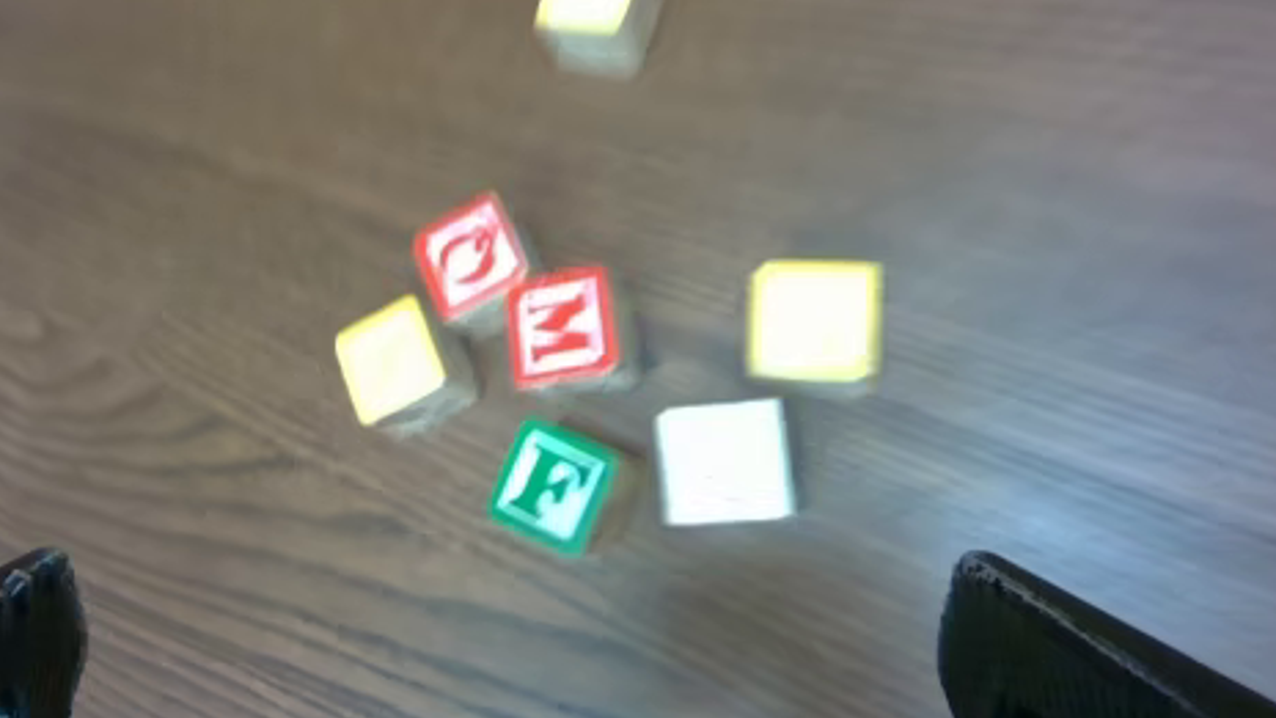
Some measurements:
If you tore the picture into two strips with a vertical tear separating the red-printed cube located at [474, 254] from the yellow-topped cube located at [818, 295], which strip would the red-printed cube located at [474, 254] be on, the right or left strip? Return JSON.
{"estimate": "left"}
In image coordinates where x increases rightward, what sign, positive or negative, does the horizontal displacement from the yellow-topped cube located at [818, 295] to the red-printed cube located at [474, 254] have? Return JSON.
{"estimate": "negative"}
